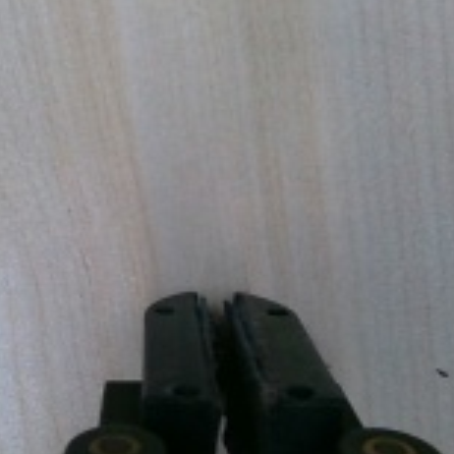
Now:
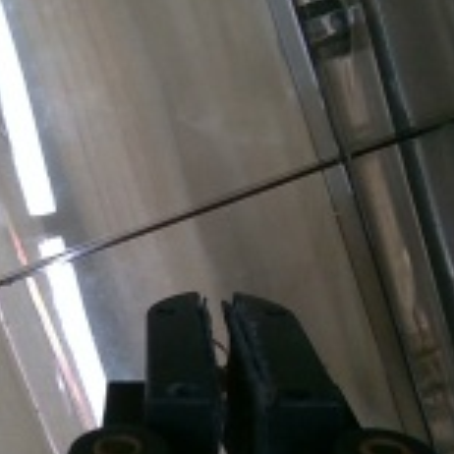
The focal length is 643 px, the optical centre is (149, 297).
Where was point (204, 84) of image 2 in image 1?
out of view
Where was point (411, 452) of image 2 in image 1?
on the gripper
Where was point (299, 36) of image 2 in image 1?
out of view
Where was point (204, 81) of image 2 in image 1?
out of view
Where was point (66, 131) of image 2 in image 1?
out of view
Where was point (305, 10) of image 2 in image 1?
out of view
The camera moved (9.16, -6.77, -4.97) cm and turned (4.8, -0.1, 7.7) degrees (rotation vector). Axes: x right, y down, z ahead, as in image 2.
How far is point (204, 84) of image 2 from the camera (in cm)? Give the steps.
Same point in image 1: out of view, so can't triangulate
Depth ≈ 13.9 cm
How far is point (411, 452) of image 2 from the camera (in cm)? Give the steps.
Same point in image 1: it moves with the camera, so can't triangulate
Depth ≈ 6.9 cm
